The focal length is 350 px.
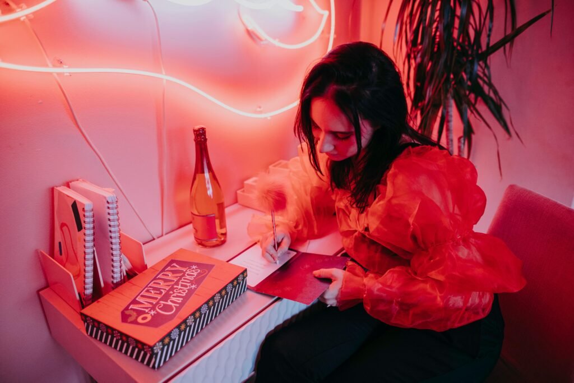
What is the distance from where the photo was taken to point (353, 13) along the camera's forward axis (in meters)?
1.74

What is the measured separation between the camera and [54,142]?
34.3 inches

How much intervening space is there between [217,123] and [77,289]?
0.69 metres

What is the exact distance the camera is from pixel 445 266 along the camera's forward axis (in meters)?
0.86

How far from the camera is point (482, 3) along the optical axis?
1549 millimetres

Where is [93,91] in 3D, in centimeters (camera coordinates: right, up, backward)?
(-51, 26, -91)

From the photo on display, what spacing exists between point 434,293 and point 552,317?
0.37 m

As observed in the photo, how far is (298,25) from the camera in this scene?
1.47 meters

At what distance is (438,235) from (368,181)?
243mm

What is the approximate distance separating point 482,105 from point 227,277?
1.47m

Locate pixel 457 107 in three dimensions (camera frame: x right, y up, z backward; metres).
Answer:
(0.74, 0.36, -1.50)

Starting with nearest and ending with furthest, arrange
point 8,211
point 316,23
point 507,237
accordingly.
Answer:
point 8,211, point 507,237, point 316,23

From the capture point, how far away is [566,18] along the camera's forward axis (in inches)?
52.0

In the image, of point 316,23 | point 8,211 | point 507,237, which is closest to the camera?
point 8,211

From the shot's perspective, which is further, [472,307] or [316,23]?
[316,23]

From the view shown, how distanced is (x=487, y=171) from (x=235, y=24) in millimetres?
1355

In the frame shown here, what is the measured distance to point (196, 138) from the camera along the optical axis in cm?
102

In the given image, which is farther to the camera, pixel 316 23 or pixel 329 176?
pixel 316 23

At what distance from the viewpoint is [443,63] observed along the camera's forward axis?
4.54ft

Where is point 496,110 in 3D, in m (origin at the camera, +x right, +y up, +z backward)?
(0.87, 0.33, -1.43)

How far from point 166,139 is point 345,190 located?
0.60 m

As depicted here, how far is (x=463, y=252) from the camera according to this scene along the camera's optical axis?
0.89 metres

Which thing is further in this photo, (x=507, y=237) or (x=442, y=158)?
(x=507, y=237)
